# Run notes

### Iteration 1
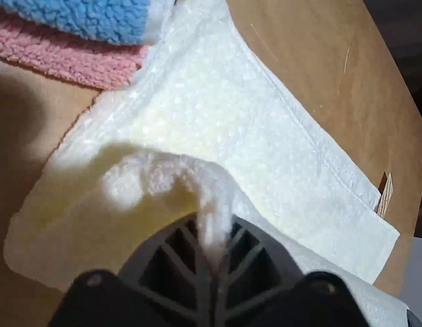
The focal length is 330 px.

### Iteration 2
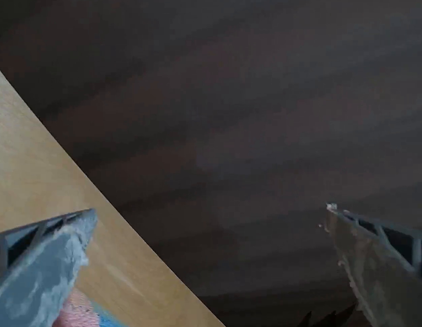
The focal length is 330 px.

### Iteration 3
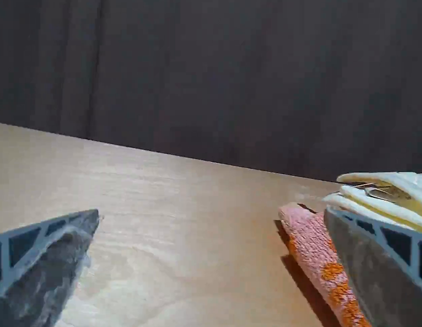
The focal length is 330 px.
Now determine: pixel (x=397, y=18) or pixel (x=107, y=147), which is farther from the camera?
Pixel (x=397, y=18)
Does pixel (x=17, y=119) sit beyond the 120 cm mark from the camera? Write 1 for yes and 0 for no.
0
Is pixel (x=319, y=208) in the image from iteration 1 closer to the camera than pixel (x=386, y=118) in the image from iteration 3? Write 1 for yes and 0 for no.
1
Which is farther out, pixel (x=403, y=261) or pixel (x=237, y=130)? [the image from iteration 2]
Pixel (x=237, y=130)
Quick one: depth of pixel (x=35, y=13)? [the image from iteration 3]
77.3 cm
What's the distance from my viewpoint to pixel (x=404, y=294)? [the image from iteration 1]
66.0 cm
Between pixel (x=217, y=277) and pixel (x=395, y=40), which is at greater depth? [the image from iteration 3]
Pixel (x=395, y=40)
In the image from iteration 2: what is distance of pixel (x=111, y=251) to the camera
29.5 cm
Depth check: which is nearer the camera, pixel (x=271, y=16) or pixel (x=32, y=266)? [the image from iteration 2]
Pixel (x=32, y=266)
